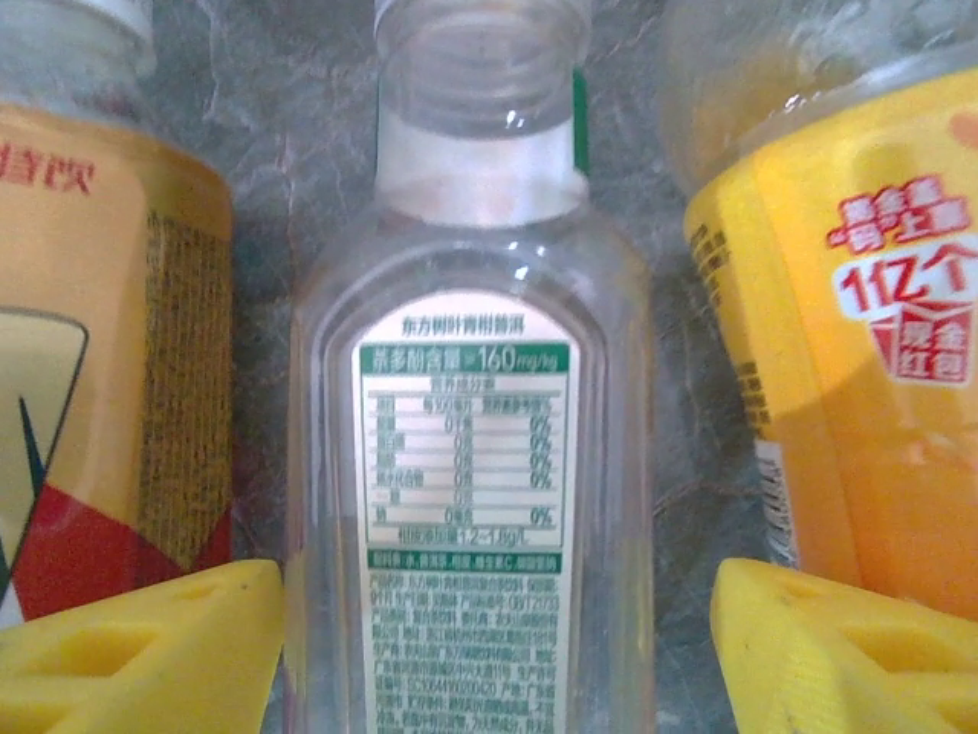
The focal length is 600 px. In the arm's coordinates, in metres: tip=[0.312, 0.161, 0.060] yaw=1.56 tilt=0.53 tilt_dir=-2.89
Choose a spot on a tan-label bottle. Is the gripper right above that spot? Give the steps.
Tan-label bottle: at (107, 352)
Going straight down, the gripper lands at: (497, 586)
Error right in the picture ≈ -0.064 m
Error up in the picture ≈ 0.036 m
Picture right, in the arm's axes = (cos(yaw), sin(yaw)) = (cos(1.56), sin(1.56)) = (0.011, 1.000)
Picture up, in the arm's axes = (-sin(yaw), cos(yaw)) = (-1.000, 0.011)
Move = error right × picture right + error up × picture up = -0.064 × (0.011, 1.000) + 0.036 × (-1.000, 0.011) = (-0.037, -0.064) m
New position = tip + move = (0.312, 0.161) + (-0.037, -0.064) = (0.275, 0.097) m
Length of the move = √((-0.037)² + (-0.064)²) = 0.074 m
Lined up (within 0.02 m)? 0.074 ≥ 0.02, so no
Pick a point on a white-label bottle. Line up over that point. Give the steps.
White-label bottle: at (466, 505)
Going straight down, the gripper lands at: (497, 586)
Error right in the picture ≈ -0.003 m
Error up in the picture ≈ 0.015 m
Picture right, in the arm's axes = (cos(yaw), sin(yaw)) = (cos(1.56), sin(1.56)) = (0.011, 1.000)
Picture up, in the arm's axes = (-sin(yaw), cos(yaw)) = (-1.000, 0.011)
Move = error right × picture right + error up × picture up = -0.003 × (0.011, 1.000) + 0.015 × (-1.000, 0.011) = (-0.015, -0.003) m
New position = tip + move = (0.312, 0.161) + (-0.015, -0.003) = (0.297, 0.158) m
Length of the move = √((-0.015)² + (-0.003)²) = 0.015 m
Lined up already (within 0.02 m)? 0.015 < 0.02, so yes
